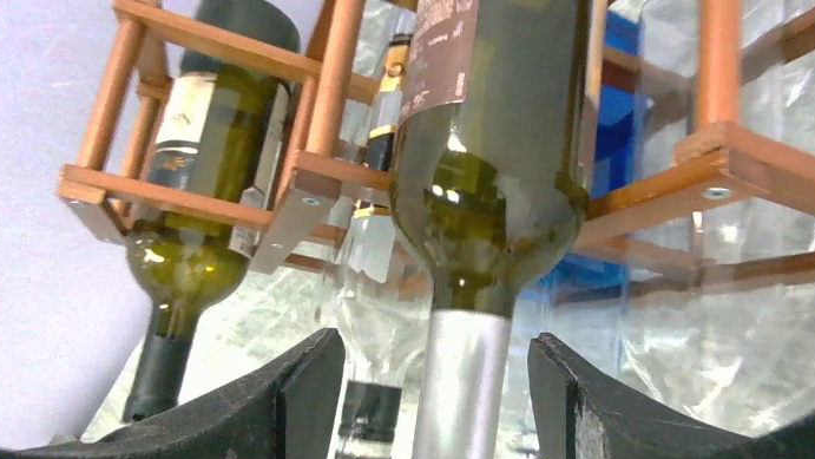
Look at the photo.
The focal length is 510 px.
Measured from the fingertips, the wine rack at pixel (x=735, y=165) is 10 cm away.
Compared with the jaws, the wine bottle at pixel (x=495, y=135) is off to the right.
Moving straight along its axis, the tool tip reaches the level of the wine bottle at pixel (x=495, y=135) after 6 cm.
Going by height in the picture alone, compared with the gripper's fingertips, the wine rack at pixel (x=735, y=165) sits higher.
